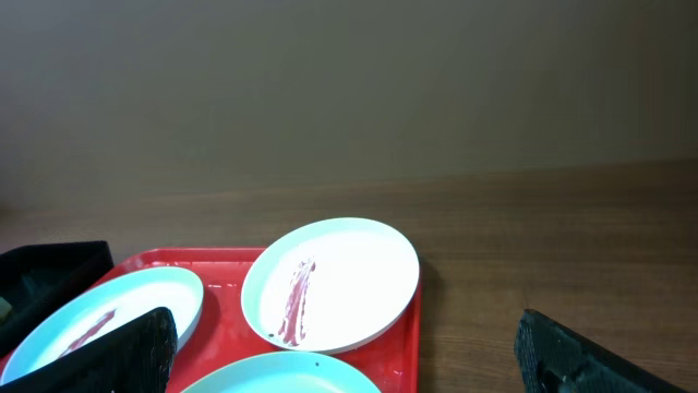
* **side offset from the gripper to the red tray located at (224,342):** 119 millimetres to the left
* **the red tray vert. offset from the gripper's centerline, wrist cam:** 201 millimetres down
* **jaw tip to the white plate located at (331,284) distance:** 290 millimetres
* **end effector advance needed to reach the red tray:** 179 millimetres
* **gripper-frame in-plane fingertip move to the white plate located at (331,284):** 17 millimetres to the left, 172 millimetres down
